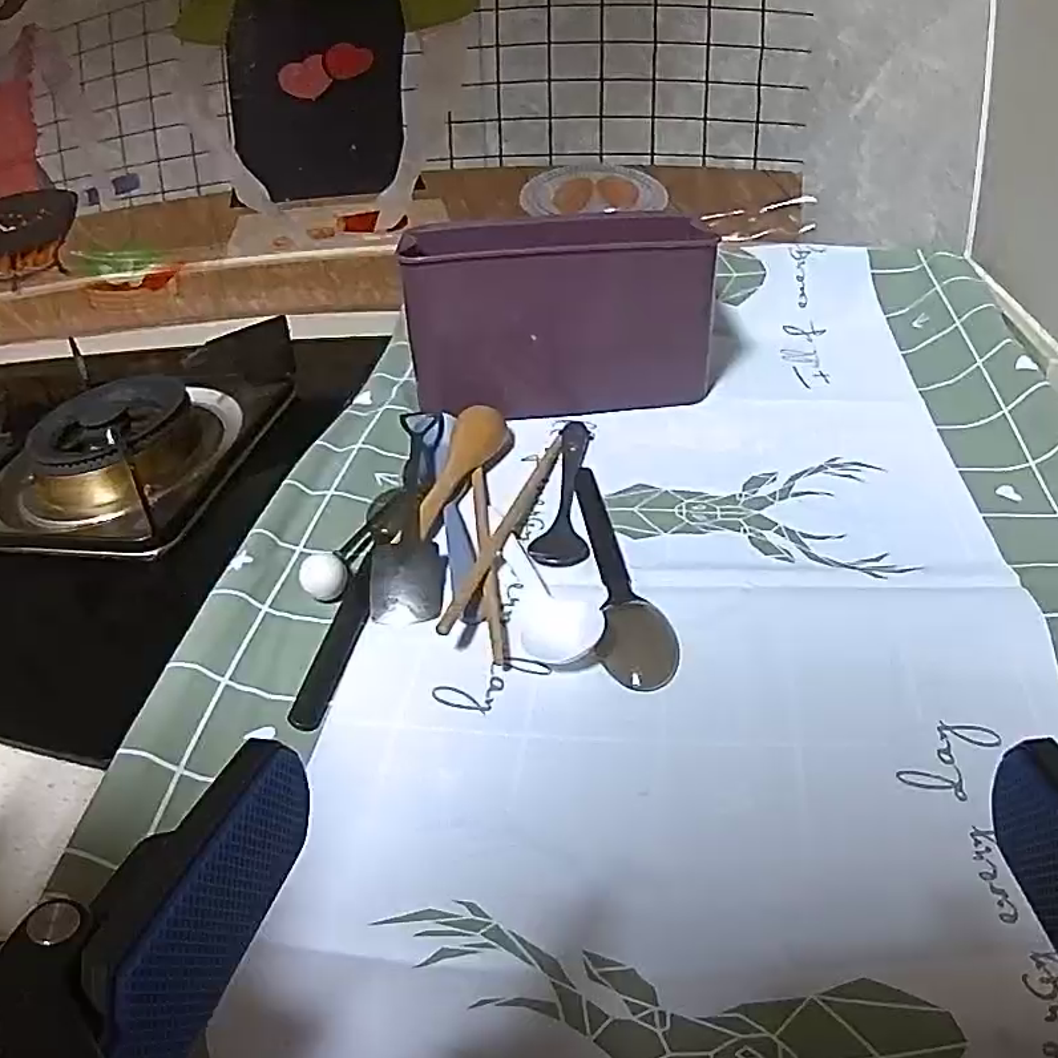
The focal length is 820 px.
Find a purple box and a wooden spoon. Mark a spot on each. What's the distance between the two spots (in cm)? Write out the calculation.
Purple box: pixel (576, 313), depth ≈ 46.2 cm
Wooden spoon: pixel (480, 433), depth ≈ 44.4 cm
Offset in the image plane ≈ 8.8 cm
Depth offset = 46.2 − 44.4 = 1.8 cm
Distance = √(offset in the image plane² + depth offset²) = √(8.8² + 1.8²) = 9.0 cm
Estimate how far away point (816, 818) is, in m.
0.258
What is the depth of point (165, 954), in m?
0.063
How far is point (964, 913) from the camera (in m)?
0.220
